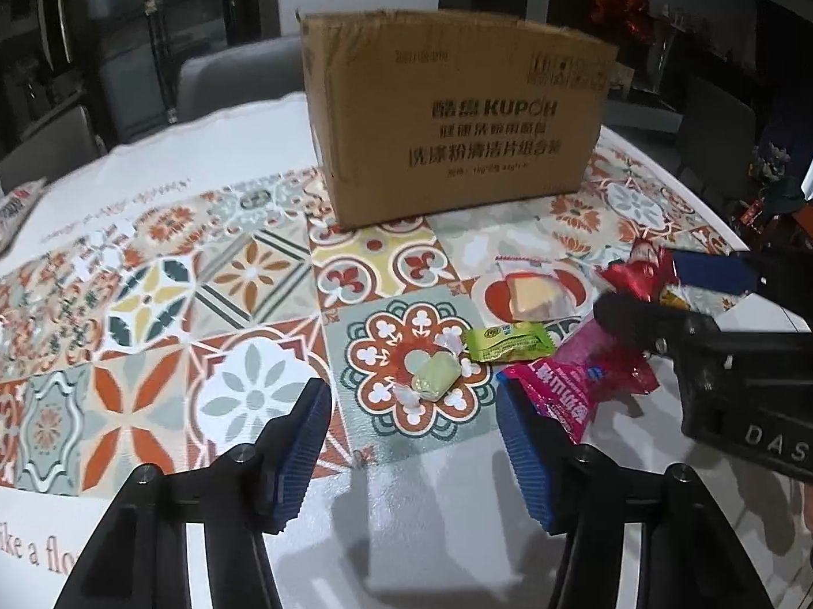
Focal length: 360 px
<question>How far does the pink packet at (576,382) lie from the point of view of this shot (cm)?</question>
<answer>Around 15.2 centimetres.</answer>
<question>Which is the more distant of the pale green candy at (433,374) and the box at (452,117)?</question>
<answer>I think the box.</answer>
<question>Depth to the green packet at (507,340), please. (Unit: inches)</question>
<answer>Its depth is about 7.2 inches.</answer>
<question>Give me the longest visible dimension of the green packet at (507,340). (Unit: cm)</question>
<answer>Around 5.0 centimetres long.</answer>
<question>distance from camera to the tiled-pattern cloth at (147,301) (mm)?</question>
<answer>Looks like 213 millimetres.</answer>
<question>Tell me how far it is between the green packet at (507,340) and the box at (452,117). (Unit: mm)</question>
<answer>~147 millimetres</answer>
